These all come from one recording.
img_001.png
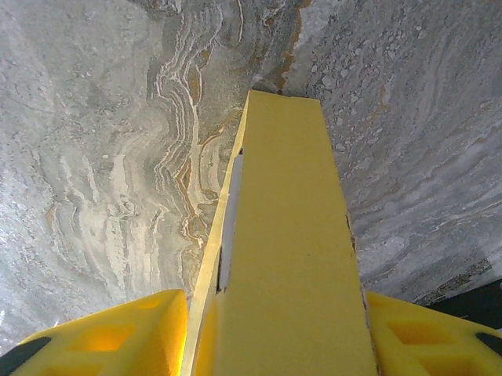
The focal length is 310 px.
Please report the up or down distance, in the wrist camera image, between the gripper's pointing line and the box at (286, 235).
Up: 1.1 inches.

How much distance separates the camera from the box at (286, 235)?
Approx. 3.1 inches.

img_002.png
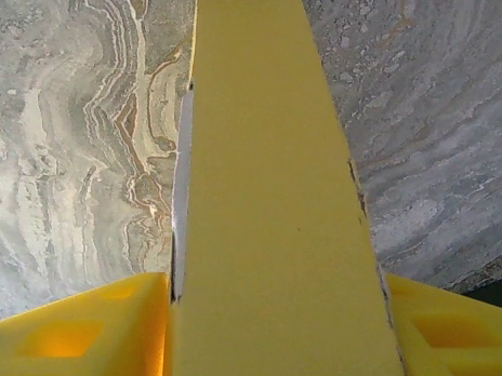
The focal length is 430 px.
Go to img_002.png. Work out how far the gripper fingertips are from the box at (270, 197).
Approx. 1.2 inches.

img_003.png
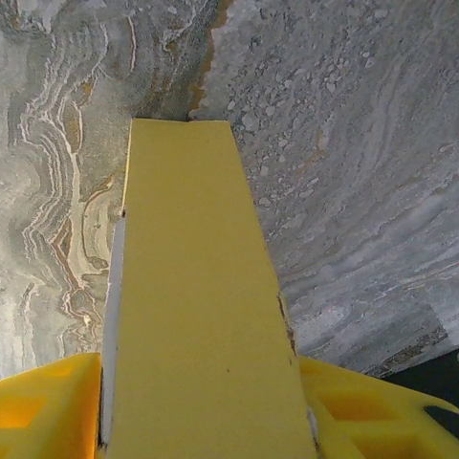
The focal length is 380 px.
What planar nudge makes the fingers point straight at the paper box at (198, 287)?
Right: 0.1 inches, up: 1.2 inches.

